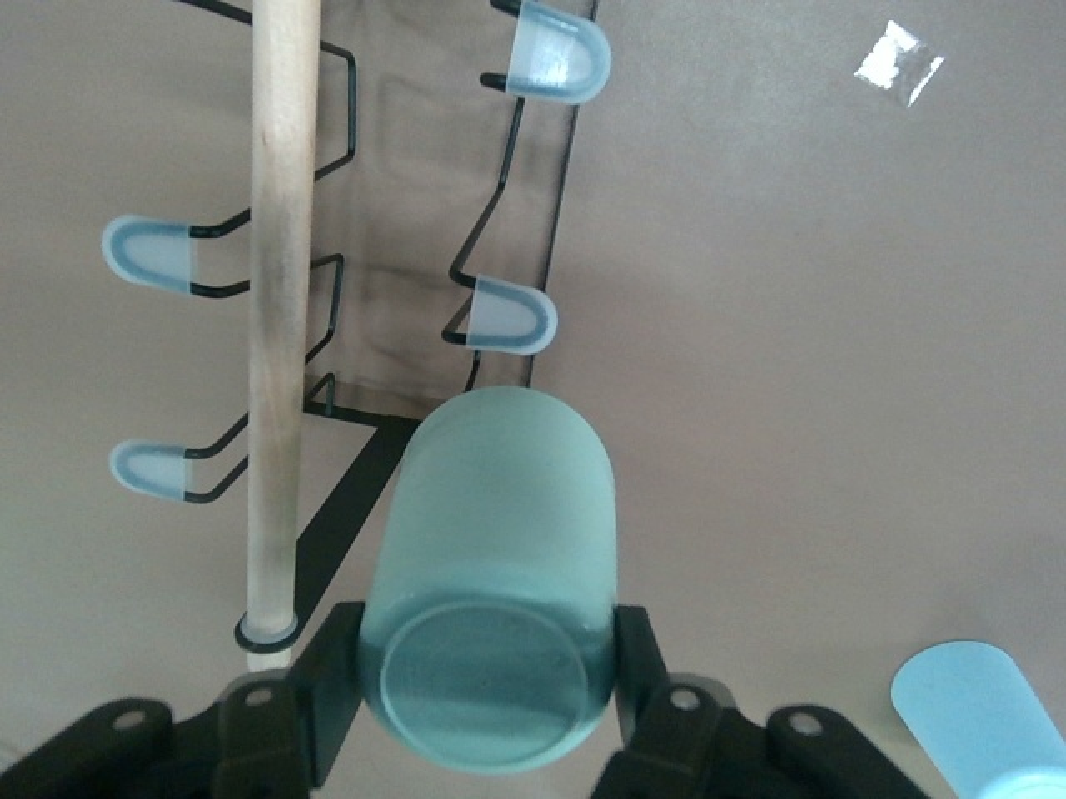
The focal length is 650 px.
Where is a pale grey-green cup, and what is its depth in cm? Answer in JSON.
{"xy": [493, 581], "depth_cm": 12.7}
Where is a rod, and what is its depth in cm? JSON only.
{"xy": [285, 298], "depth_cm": 15.0}
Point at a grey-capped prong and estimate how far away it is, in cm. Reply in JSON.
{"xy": [500, 315], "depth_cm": 18.0}
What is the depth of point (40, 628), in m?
0.436
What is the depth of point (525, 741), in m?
0.138
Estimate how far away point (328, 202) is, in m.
0.316
